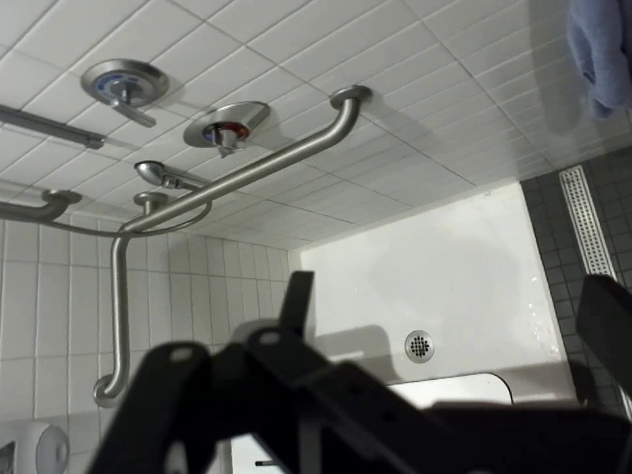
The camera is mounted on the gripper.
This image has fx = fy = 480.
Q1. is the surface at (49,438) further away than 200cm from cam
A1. no

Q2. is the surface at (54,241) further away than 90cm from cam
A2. yes

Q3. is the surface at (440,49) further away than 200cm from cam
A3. no

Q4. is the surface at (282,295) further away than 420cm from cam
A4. no

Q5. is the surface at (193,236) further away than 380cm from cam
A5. no

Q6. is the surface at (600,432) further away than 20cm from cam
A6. no

